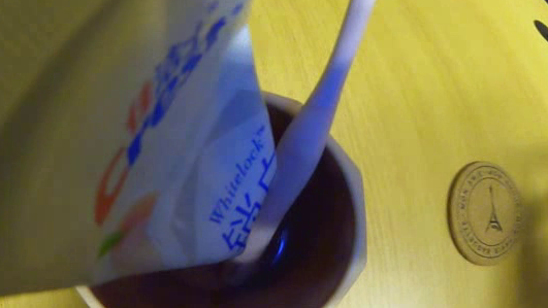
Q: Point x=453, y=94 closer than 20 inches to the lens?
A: yes
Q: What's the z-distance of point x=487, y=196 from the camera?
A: 8.7 inches
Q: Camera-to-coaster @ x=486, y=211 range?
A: 8.6 inches
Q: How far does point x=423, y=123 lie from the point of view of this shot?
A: 9.1 inches
